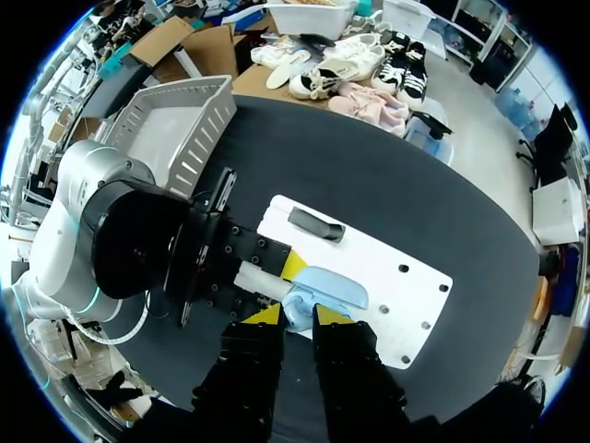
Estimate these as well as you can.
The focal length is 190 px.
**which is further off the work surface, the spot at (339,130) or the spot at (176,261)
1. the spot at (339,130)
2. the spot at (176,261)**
2.

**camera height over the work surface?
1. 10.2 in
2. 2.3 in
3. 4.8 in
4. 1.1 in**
1.

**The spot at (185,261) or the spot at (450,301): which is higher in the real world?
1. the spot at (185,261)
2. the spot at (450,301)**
1.

